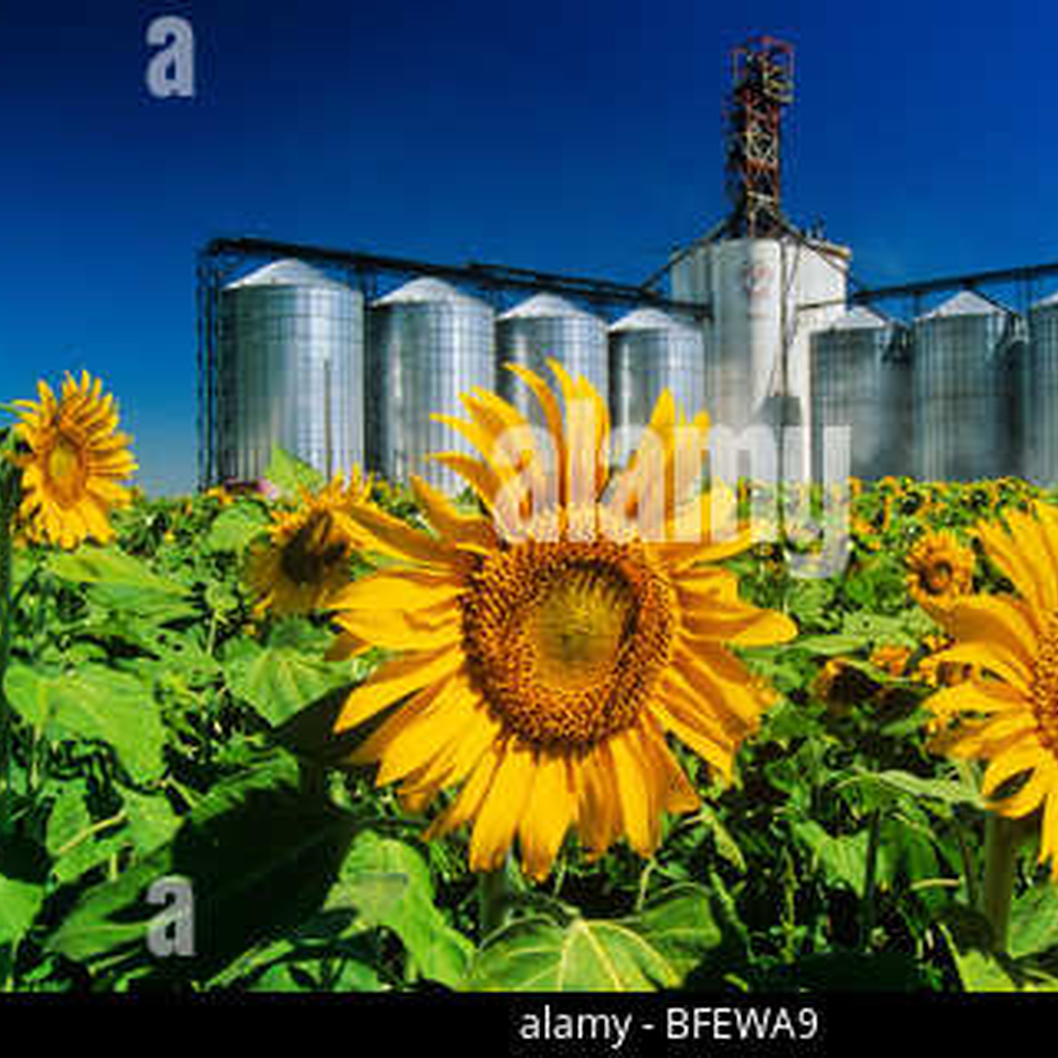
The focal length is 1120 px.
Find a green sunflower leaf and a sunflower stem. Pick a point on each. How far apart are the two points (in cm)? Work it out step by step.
Green sunflower leaf: at (603, 950), depth ≈ 71.0 cm
Sunflower stem: at (1, 646), depth ≈ 118.8 cm
Offset across the image ≈ 68.3 cm
Depth offset = 118.8 - 71.0 = 47.8 cm
Distance = sqrt(offset across the image^2 + depth offset^2) = sqrt(68.3^2 + 47.8^2) = 83.4 cm
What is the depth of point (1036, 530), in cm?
81.0
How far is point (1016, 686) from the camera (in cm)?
76.6
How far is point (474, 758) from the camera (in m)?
0.763
